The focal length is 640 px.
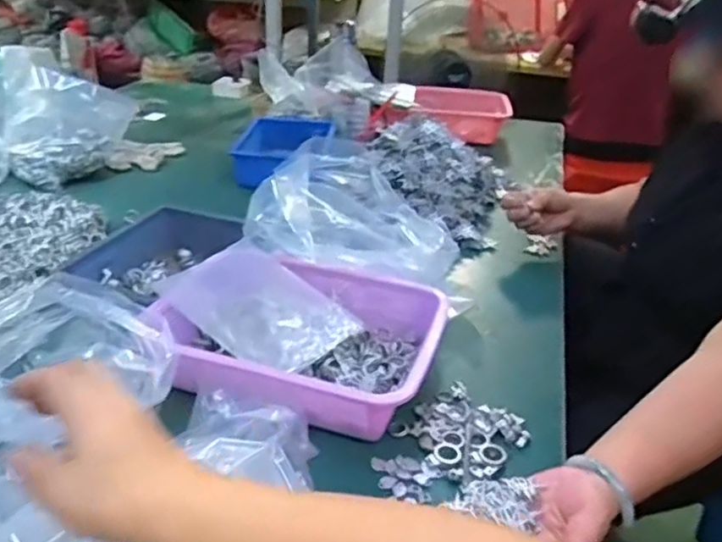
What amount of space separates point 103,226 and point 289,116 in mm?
512

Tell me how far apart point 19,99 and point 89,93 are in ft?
0.47

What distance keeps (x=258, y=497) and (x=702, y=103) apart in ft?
2.98

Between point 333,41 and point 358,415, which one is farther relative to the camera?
point 333,41

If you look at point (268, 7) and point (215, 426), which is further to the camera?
point (268, 7)

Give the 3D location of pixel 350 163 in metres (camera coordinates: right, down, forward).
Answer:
(-0.015, -0.161, 0.959)

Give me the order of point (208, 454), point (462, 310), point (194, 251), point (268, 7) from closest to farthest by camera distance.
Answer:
point (208, 454), point (462, 310), point (194, 251), point (268, 7)

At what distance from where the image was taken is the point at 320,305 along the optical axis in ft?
2.47

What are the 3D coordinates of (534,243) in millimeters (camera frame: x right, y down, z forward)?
(276, -44, 1023)

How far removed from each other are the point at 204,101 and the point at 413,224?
3.451 feet

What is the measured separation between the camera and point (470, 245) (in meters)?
1.01

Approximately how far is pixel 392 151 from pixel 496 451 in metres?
0.60

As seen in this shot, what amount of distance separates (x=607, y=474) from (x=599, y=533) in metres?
0.06

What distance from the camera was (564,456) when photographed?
62.0 cm

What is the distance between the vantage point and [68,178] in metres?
1.15

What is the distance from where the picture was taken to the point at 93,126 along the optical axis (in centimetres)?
120.0

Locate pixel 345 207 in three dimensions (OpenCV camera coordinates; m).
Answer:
(-0.023, -0.095, 0.949)

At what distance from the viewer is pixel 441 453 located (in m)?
0.61

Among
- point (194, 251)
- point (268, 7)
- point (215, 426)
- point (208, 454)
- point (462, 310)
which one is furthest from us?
point (268, 7)

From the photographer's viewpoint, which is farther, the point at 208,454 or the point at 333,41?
the point at 333,41

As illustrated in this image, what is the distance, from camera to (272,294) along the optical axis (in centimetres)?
75.2

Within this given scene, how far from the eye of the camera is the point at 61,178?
1.14 m

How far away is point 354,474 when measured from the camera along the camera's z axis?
23.44 inches
